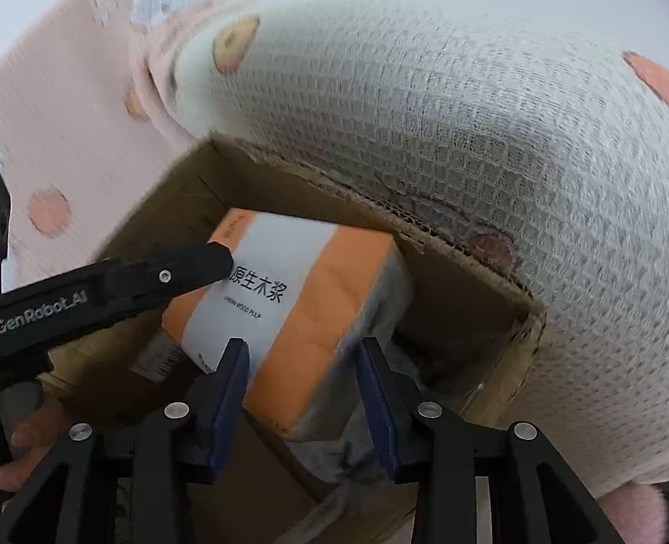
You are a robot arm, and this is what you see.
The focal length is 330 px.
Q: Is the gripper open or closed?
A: The gripper is open, with its two jaws apart.
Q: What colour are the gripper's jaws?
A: Black or very dark.
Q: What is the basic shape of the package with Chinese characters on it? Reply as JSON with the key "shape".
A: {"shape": "rectangular block"}
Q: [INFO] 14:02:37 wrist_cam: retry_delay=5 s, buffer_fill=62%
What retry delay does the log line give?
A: The log line gives a retry delay of 5 s.
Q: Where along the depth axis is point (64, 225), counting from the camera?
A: Approximately 0.431 m
